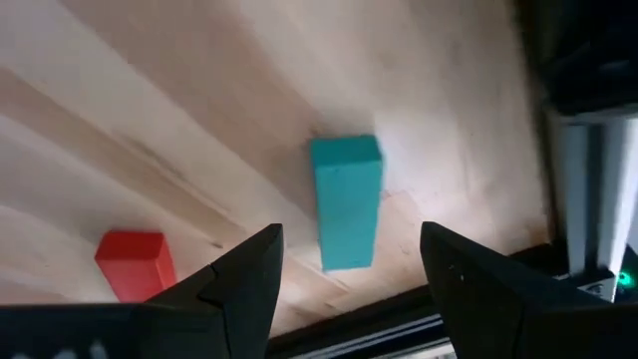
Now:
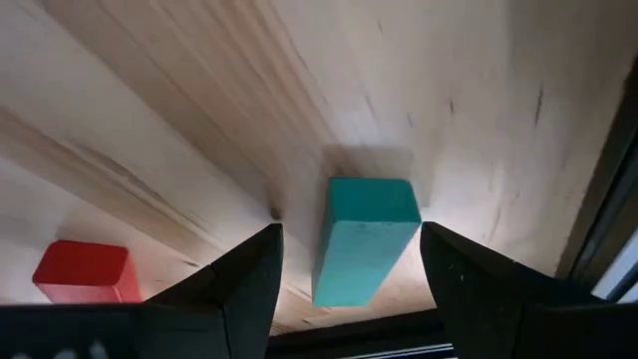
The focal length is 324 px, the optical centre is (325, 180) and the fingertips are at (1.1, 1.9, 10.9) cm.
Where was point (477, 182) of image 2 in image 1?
[432, 128]
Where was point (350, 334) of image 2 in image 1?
[373, 314]
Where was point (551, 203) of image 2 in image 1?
[504, 141]
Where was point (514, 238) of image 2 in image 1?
[488, 184]
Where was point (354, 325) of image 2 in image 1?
[375, 305]
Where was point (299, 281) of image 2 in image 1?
[309, 254]
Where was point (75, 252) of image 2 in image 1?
[124, 237]
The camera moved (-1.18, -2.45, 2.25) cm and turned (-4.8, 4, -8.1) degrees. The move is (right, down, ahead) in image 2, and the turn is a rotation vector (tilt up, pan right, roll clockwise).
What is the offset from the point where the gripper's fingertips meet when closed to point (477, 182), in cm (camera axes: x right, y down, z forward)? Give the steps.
In image 1: (432, 128)
Lens distortion: small
Without the rotation = (432, 128) rotated by (4.8, -4, 8.1) degrees = (417, 115)
Disparity in y = 115 − 182 = -67 px
Pixels from centre = 115 − 180 = -65 px
Depth = (focal length × move down − pixels from centre × move ahead) / disparity = (324 × (-2.45) − (-65) × 2.25) / (-67) = (-793.8 − (-146.25)) / (-67) = -647.55 / (-67) = 9.7 cm
Right of the camera = (x − centre x) × depth / focal length = (477 − 325) × 9.7 / 324 = 4.6 cm
Down from the camera = (y − centre y) × depth / focal length = (182 − 180) × 9.7 / 324 = 0.1 cm
Offset = (right, down, depth) − fingertips = (4.6, 0.1, 9.7) − (1.1, 1.9, 10.9) = (3.5, -1.8, -1.2) cm
Between the fingers? no
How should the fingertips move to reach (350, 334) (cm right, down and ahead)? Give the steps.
In image 1: (373, 314)
Lens distortion: small
Without the rotation = (373, 314) rotated by (4.8, -4, 8.1) degrees = (332, 286)
Disparity in y = 286 − 334 = -48 px
Pixels from centre = 286 − 180 = 106 px
Depth = (focal length × move down − pixels from centre × move ahead) / disparity = (324 × (-2.45) − 106 × 2.25) / (-48) = (-793.8 − 238.5) / (-48) = -1032.3 / (-48) = 21.5 cm
Right of the camera = (x − centre x) × depth / focal length = (350 − 325) × 21.5 / 324 = 1.7 cm
Down from the camera = (y − centre y) × depth / focal length = (334 − 180) × 21.5 / 324 = 10.2 cm
Offset = (right, down, depth) − fingertips = (1.7, 10.2, 21.5) − (1.1, 1.9, 10.9) = (0.6, 8.3, 10.6) cm
Between the fingers? no
